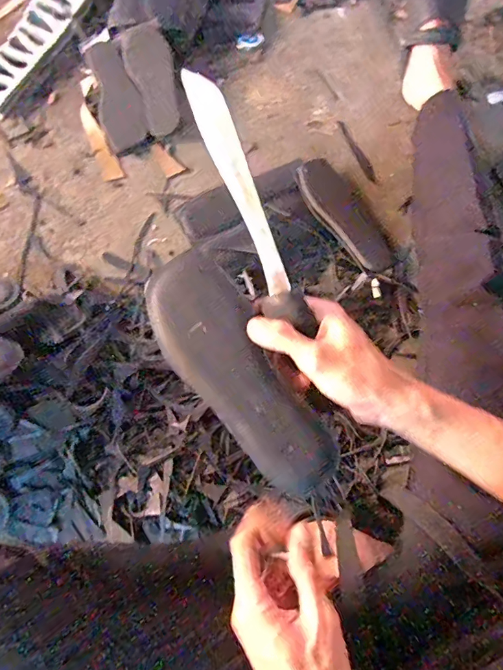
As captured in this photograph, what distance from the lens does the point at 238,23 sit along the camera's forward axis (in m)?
0.867

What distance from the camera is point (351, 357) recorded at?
337 millimetres

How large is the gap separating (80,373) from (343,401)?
0.456 m

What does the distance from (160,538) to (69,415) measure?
22.0 centimetres

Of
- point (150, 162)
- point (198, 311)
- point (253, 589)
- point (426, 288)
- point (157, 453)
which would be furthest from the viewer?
point (150, 162)

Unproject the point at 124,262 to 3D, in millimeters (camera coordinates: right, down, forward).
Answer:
(-222, -126, 740)

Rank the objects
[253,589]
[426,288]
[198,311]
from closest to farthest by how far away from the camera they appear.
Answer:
1. [253,589]
2. [198,311]
3. [426,288]

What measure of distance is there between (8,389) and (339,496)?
46.5 centimetres

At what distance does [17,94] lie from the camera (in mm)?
836

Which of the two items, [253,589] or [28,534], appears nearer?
[253,589]

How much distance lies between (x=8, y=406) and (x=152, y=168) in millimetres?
483

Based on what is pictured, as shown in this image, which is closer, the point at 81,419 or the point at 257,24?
the point at 81,419

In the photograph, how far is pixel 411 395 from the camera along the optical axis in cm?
33.1

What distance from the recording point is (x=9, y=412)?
1.936ft

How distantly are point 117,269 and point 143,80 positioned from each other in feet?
1.272

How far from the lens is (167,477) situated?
0.608 metres

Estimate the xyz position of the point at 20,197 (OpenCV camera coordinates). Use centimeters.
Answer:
(-42.7, -25.4, 78.5)

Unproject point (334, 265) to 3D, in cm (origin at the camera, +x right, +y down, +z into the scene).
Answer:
(14.2, -11.9, 72.5)

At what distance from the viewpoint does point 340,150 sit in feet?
2.597

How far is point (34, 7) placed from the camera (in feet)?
2.826

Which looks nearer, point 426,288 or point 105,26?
point 426,288

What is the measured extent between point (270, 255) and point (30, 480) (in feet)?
1.602

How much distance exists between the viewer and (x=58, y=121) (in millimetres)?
822
